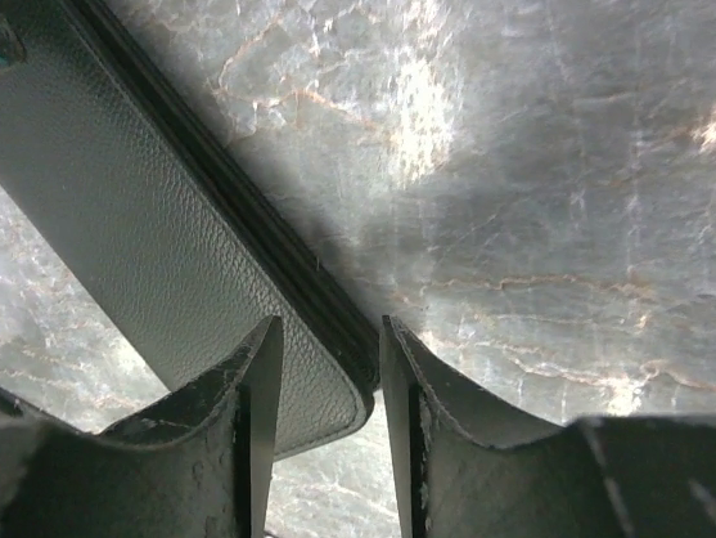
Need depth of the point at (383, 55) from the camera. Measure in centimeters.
Looks like 13 centimeters.

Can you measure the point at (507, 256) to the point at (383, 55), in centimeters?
Close to 7 centimeters.

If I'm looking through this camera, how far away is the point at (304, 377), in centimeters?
Roughly 17 centimeters.

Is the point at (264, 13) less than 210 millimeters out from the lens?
yes

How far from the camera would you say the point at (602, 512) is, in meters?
0.04 meters, roughly.

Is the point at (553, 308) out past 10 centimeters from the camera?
yes

